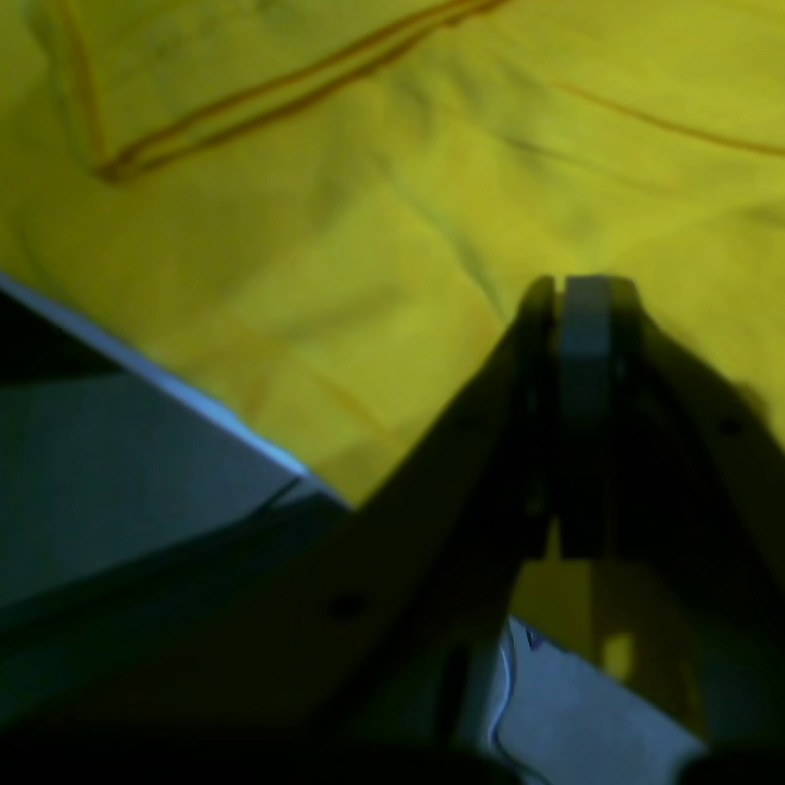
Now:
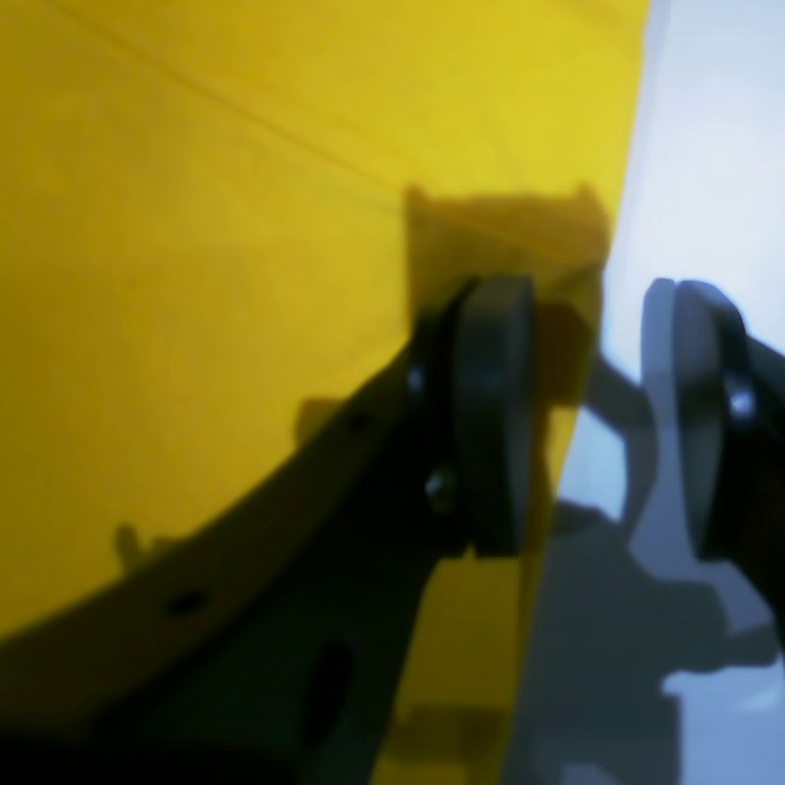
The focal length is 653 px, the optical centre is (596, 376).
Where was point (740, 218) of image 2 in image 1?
out of view
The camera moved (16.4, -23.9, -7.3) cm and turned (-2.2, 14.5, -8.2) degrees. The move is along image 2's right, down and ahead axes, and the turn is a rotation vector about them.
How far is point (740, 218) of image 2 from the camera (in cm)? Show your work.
Same point in image 1: out of view, so can't triangulate
Depth ≈ 14.7 cm
